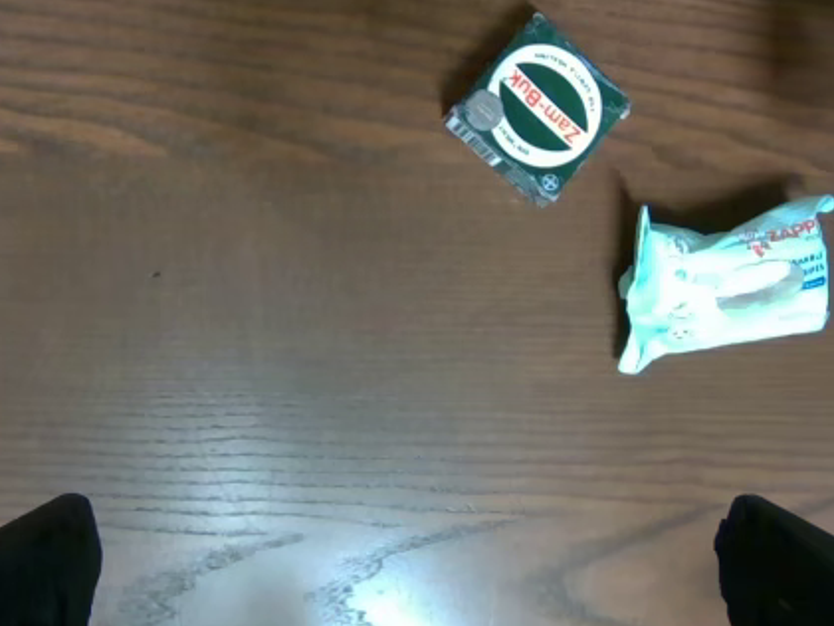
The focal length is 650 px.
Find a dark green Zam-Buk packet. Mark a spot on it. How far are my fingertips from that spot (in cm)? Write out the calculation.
Where the fingertips would meet: at (396, 533), depth ≈ 9.5 cm
Dark green Zam-Buk packet: at (541, 107), depth ≈ 29.7 cm
Forward = object depth − fingertip depth = 29.7 − 9.5 = 20.2 cm
Right of the fingertips ≈ 6.5 cm
Down from the fingertips ≈ -12.5 cm
Straight-line distance = √(forward² + right² + down²) = √(20.2² + 6.5² + (-12.5)²) = 24.6 cm
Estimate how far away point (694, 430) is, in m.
0.345
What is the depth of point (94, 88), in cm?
28.9
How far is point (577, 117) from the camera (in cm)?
30.0
